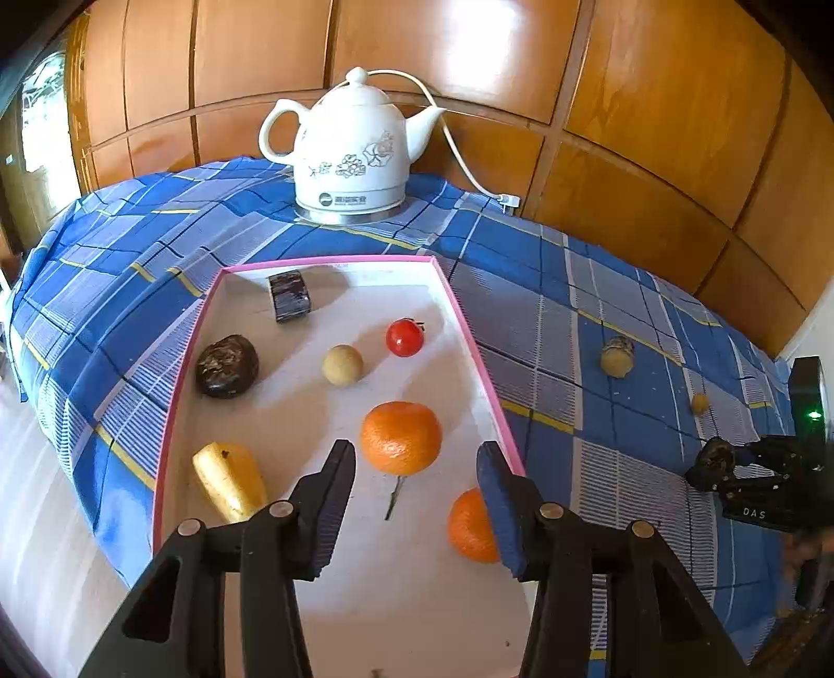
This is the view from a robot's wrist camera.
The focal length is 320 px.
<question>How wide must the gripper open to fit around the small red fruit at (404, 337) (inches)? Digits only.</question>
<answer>1.0</answer>
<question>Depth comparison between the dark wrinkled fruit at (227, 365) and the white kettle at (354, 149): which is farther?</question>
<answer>white kettle</answer>
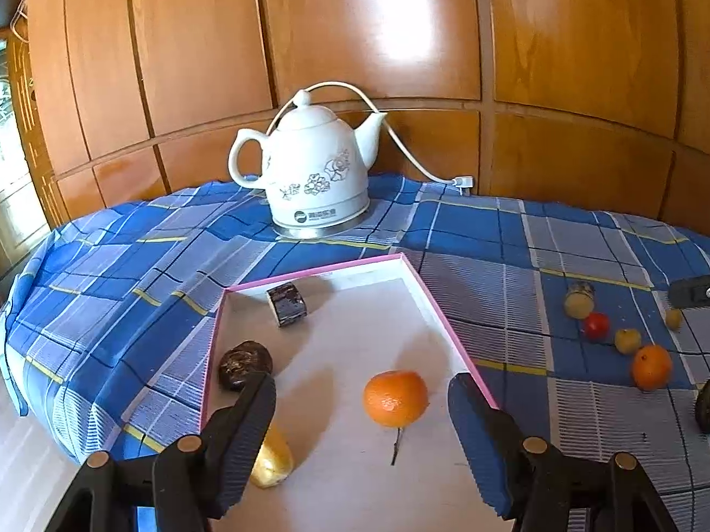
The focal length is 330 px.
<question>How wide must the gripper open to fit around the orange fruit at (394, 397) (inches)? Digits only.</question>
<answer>1.6</answer>
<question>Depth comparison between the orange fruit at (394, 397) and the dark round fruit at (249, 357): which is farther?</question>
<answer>dark round fruit</answer>
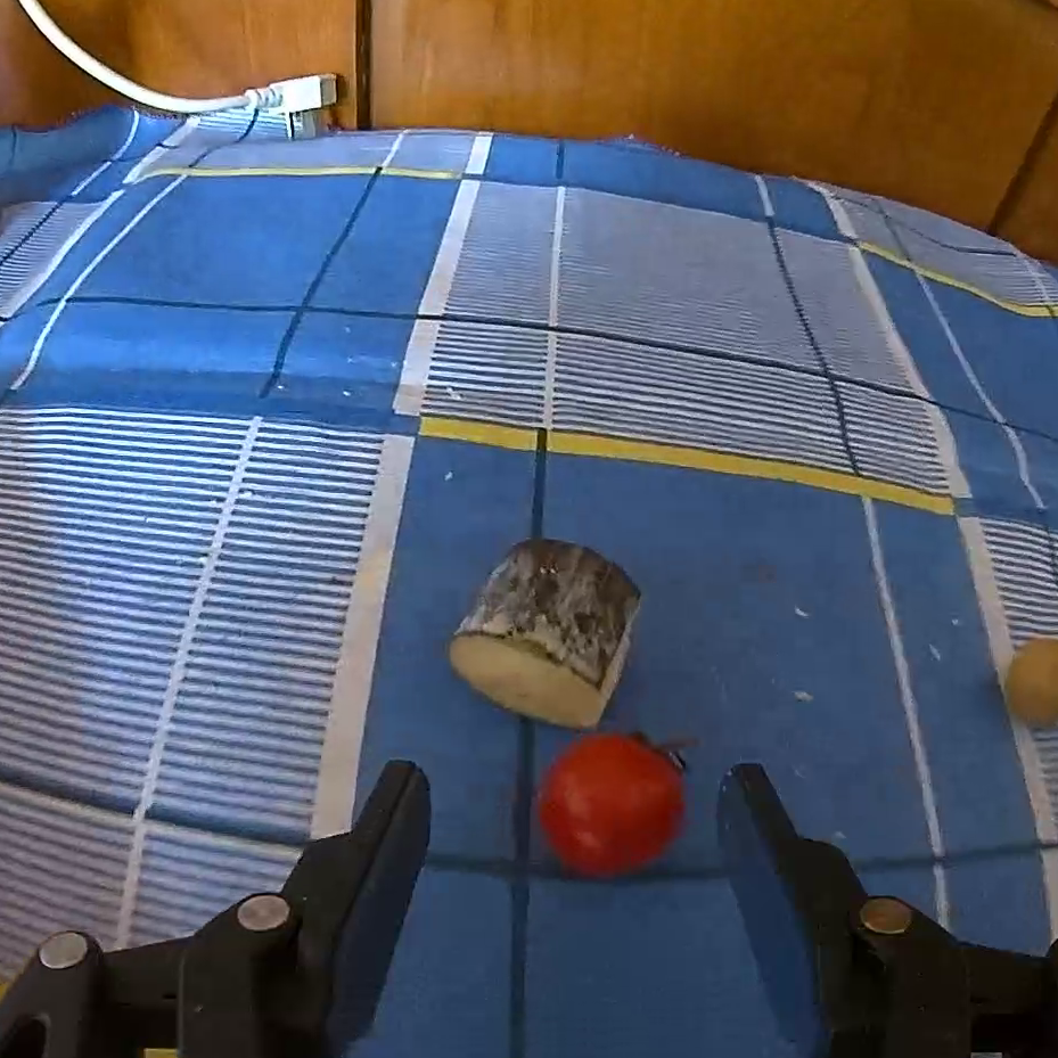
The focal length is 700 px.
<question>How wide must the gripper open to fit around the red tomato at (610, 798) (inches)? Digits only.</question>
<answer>1.0</answer>
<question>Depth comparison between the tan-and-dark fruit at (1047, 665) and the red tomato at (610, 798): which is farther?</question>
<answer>tan-and-dark fruit</answer>
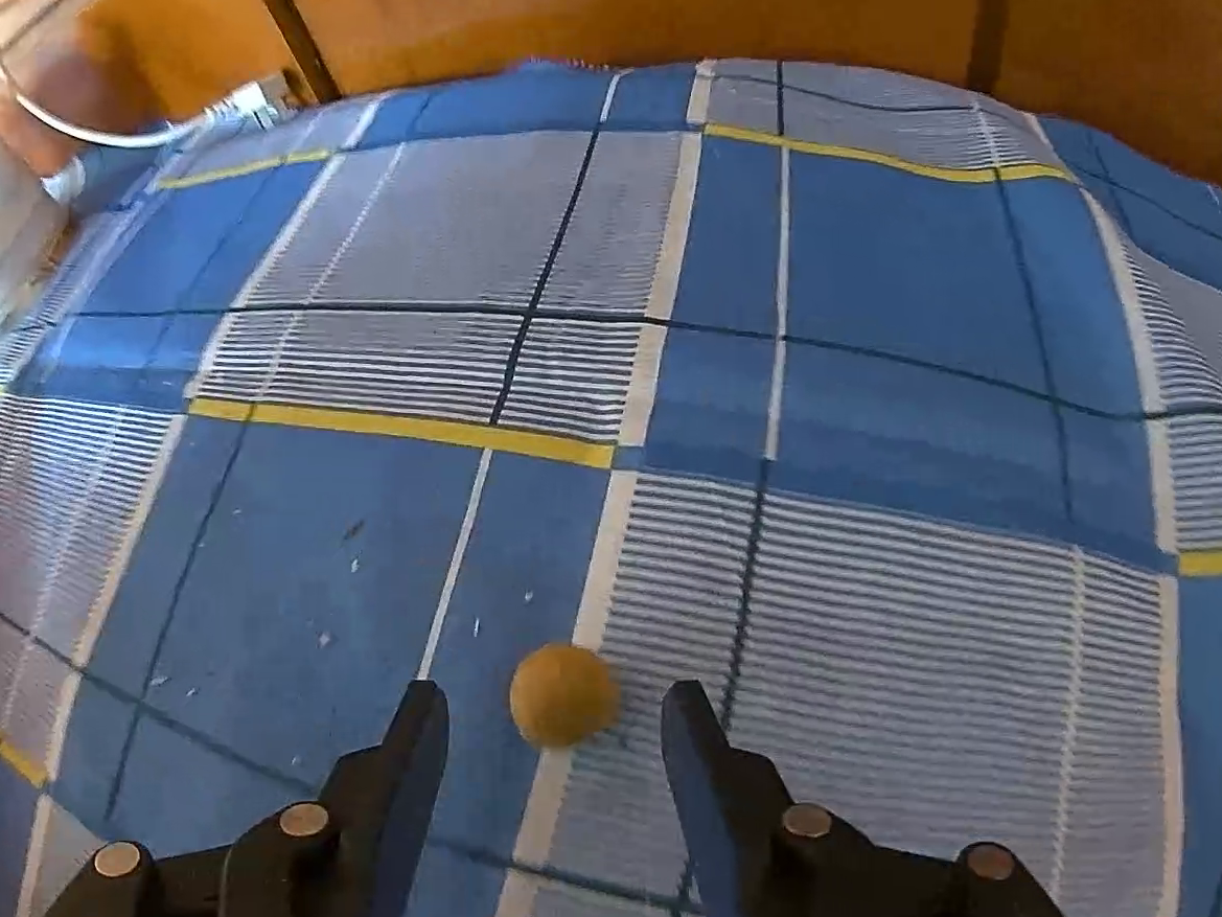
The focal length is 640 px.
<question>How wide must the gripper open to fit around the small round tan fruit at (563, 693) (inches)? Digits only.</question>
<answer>0.9</answer>
